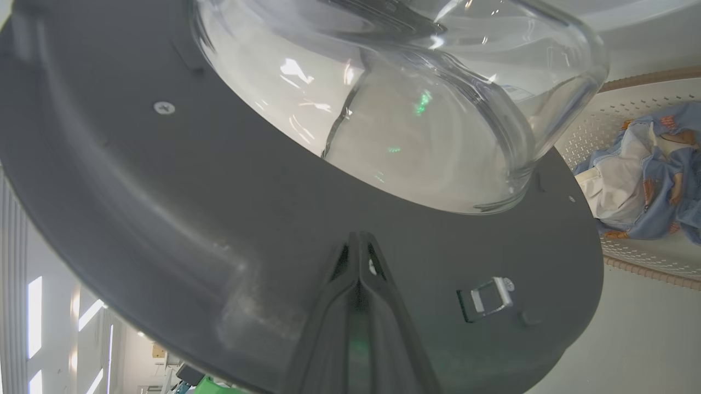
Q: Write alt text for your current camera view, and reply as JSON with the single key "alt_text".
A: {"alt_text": "Wrist-camera view of gripper fingers over a dark round surface with a clear glass container and a small metallic item, next to a basket holding fabric."}
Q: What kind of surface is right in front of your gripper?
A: It is a smooth, dark grey surface with a rounded edge.
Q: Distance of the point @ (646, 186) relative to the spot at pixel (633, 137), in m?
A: Straight line: 0.067 m.
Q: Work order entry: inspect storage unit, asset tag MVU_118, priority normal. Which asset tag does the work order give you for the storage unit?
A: The work order gives the asset tag MVU_118.
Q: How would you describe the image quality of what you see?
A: Hazy, with low contrast
